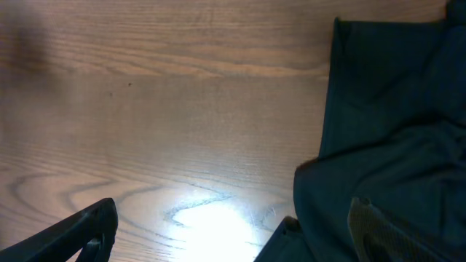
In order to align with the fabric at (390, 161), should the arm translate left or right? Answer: Right.
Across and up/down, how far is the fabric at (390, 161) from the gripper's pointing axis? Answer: 21.3 cm right, then 9.8 cm down.
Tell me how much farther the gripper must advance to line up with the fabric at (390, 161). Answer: About 19.9 cm.
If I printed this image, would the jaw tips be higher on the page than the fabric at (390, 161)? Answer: No.
